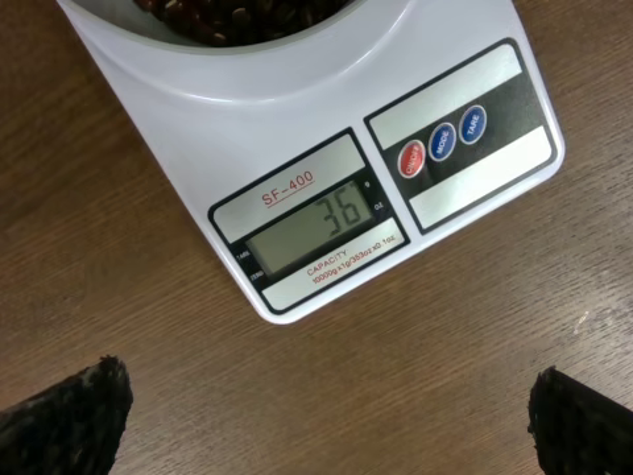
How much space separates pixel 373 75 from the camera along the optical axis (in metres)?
0.166

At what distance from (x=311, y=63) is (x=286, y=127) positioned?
0.086 ft

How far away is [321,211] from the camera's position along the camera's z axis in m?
0.179

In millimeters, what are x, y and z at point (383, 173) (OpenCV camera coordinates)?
(28, -26, 177)

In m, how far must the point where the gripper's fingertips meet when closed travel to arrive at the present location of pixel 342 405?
0.129

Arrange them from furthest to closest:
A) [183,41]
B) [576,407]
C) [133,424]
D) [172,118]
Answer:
[133,424], [172,118], [183,41], [576,407]

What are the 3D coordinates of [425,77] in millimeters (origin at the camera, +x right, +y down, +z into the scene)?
(43, -63, 167)

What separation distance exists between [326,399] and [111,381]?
13.7cm

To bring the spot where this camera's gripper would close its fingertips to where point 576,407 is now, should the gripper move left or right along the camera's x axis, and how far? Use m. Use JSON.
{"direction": "right", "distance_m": 0.046}

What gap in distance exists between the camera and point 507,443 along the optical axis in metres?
0.217

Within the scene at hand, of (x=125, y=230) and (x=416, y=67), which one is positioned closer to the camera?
(x=416, y=67)

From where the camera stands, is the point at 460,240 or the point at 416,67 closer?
the point at 416,67

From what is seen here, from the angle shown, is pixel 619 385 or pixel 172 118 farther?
pixel 619 385

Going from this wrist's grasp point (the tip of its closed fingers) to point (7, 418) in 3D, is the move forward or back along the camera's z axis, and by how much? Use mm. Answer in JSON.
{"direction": "back", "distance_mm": 26}

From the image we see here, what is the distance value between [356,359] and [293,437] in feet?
0.170

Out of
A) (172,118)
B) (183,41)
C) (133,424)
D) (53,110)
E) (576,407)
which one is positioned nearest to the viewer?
(576,407)

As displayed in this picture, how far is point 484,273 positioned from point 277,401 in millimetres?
120

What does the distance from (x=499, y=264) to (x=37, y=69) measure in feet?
0.742

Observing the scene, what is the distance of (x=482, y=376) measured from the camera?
0.212 m

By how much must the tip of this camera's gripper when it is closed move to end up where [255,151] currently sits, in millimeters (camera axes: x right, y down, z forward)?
(-28, -68, 75)

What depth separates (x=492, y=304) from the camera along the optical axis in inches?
8.10

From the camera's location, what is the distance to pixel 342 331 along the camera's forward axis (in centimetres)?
20.8

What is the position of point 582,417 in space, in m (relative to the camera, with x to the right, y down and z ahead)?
(0.050, 0.034, 0.078)

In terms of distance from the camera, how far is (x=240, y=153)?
0.559ft

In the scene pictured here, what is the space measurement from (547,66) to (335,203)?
0.383ft

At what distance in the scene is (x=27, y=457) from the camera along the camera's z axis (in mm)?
70

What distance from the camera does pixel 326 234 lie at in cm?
18.2
